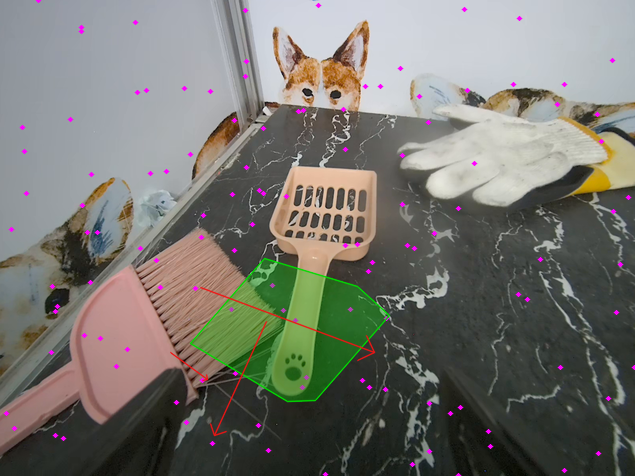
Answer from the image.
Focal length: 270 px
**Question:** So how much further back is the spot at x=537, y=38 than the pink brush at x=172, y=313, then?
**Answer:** The additional distance from the camera to the spot at x=537, y=38, beyond the pink brush at x=172, y=313, is 0.124 m.

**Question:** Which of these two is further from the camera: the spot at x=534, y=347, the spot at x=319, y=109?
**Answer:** Seen from the camera, of the spot at x=534, y=347 and the spot at x=319, y=109 the further one is the spot at x=319, y=109.

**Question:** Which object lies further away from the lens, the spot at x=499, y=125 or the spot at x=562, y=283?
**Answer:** Of the spot at x=499, y=125 and the spot at x=562, y=283, the one with the larger depth is the spot at x=499, y=125.

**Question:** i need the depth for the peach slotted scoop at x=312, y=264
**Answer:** The distance from the camera to the peach slotted scoop at x=312, y=264 is 0.194 m.

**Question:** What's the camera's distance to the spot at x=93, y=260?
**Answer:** The spot at x=93, y=260 is at a depth of 0.274 m.

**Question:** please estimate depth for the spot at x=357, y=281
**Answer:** The spot at x=357, y=281 has a depth from the camera of 0.209 m.

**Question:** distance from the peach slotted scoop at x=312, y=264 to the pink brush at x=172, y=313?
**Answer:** Measured in 3D, the distance from the peach slotted scoop at x=312, y=264 to the pink brush at x=172, y=313 is 0.104 m.

